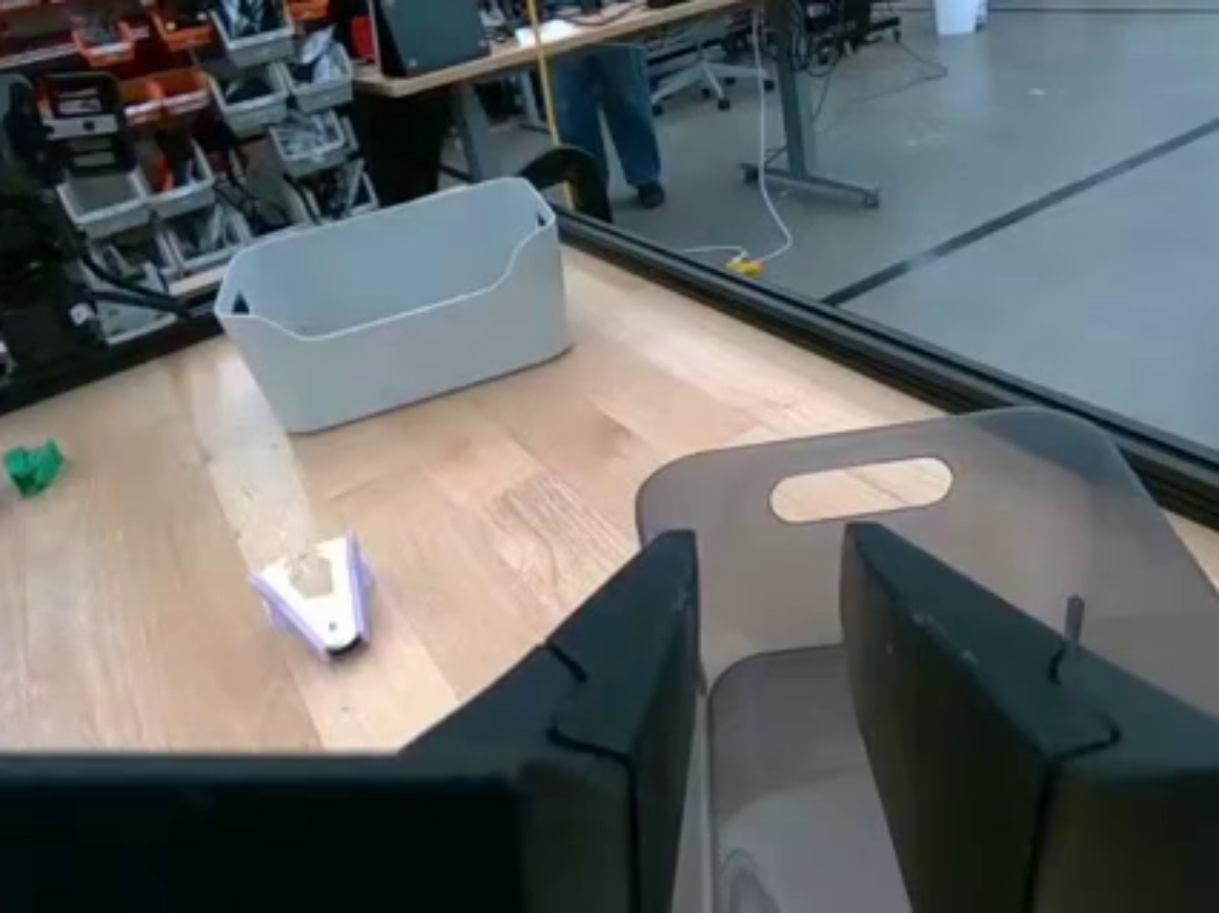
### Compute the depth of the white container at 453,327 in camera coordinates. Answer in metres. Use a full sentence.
The camera is separated from the white container at 453,327 by 0.523 metres.

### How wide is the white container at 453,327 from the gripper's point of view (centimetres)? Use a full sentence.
The physical width of the white container at 453,327 comes out to 17.8 centimetres.

